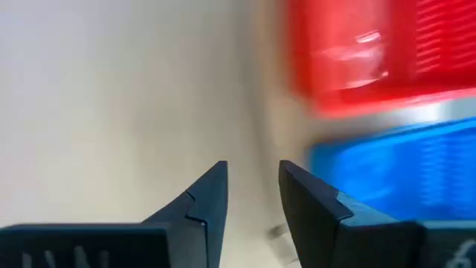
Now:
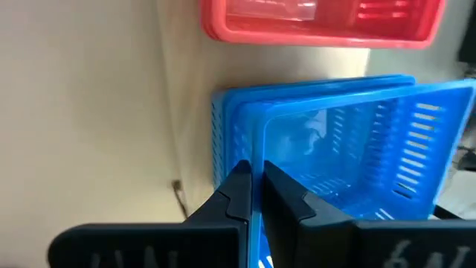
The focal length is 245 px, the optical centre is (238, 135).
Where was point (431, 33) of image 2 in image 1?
out of view
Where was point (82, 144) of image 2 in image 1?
hidden
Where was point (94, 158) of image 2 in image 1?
hidden
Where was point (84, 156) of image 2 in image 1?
hidden
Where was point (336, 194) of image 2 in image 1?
hidden
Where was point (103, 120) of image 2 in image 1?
hidden
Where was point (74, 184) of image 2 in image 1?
hidden
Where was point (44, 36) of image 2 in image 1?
[184, 126]
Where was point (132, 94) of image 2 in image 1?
[239, 160]
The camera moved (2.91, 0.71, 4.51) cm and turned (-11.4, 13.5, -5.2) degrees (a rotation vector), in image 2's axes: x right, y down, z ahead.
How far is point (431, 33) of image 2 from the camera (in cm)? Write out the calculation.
Same point in image 1: out of view, so can't triangulate
Depth ≈ 15.9 cm
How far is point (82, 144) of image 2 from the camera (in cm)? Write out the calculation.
Same point in image 1: hidden, so can't triangulate
Depth ≈ 19.5 cm
